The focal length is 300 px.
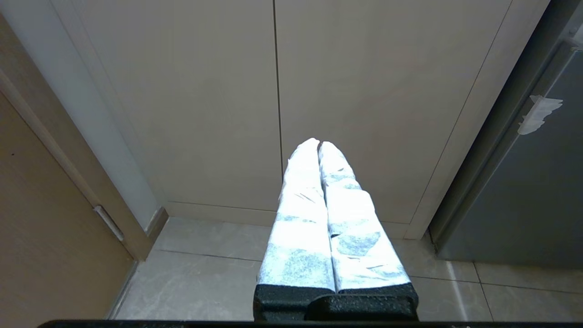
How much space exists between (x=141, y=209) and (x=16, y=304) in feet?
1.53

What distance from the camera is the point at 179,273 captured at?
1.10m

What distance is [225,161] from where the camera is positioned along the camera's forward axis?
38.89 inches

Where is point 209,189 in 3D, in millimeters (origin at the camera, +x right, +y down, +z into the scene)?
(-309, 79, 1109)

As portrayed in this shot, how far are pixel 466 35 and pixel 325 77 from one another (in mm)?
310

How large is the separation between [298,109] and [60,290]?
803mm

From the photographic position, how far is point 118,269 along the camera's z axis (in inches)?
39.89

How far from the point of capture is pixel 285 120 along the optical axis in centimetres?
83.6

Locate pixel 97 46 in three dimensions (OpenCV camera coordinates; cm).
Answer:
(-49.7, -31.3, 74.7)

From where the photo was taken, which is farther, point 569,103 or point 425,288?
point 425,288

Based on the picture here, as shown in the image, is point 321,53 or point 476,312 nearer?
point 321,53

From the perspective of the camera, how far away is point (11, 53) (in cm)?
59.4

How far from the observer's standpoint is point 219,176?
1045mm

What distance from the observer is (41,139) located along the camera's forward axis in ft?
2.28

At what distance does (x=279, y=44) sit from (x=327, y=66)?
0.12m

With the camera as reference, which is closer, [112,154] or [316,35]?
[316,35]

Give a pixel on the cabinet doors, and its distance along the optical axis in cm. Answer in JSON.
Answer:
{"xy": [273, 91], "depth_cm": 77.4}

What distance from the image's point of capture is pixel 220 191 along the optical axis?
1.10 metres
